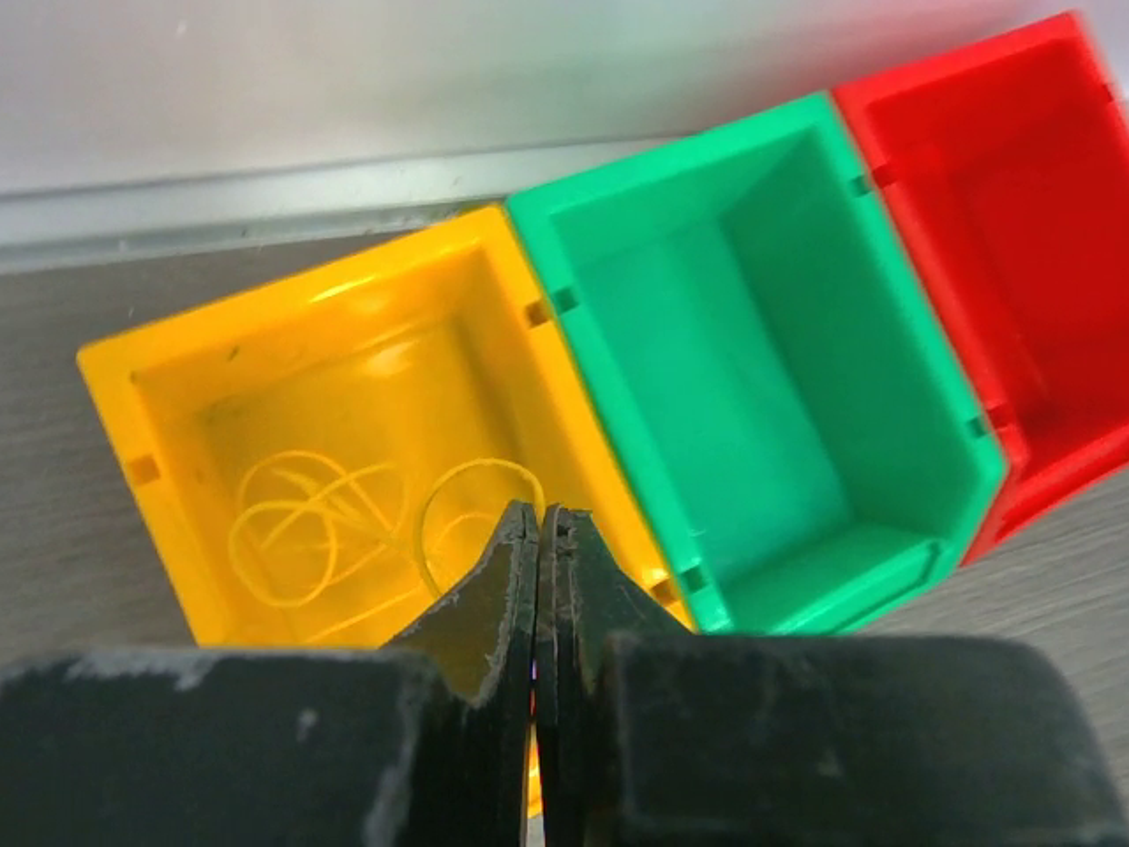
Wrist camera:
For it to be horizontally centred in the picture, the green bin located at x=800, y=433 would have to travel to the left.
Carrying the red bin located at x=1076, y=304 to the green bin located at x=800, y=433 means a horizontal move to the left in the frame.
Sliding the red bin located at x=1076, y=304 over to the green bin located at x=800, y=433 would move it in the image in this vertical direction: down.
